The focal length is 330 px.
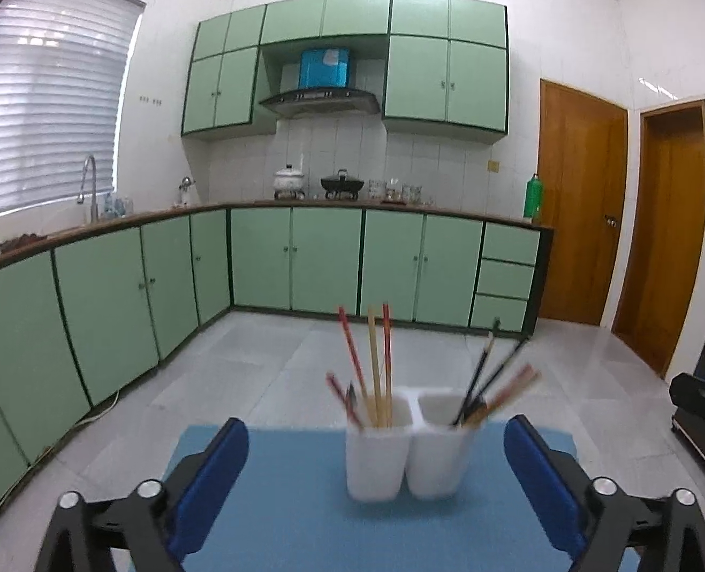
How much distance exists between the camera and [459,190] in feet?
7.526

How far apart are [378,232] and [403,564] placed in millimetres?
1837

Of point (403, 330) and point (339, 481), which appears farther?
point (403, 330)

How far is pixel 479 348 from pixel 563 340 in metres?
0.763

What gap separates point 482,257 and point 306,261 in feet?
3.610

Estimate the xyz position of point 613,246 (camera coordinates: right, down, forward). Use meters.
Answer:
(2.167, -0.411, 2.113)

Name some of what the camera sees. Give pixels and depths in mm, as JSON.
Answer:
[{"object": "white two-compartment holder", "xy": [403, 465], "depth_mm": 314}, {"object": "blue mat", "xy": [323, 550], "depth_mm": 258}]

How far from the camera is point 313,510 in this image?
12.26 inches

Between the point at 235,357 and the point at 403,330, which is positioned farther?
the point at 403,330

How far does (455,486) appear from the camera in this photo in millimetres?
330

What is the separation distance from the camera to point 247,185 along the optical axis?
2.572m

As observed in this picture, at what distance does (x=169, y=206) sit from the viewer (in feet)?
7.035

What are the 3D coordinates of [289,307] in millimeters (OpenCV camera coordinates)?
(-433, 143, 2223)

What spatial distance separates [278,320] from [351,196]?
0.975m

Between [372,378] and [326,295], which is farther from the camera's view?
[326,295]

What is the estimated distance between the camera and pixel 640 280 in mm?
1964

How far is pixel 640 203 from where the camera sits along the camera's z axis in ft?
6.037

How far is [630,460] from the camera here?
0.845 metres
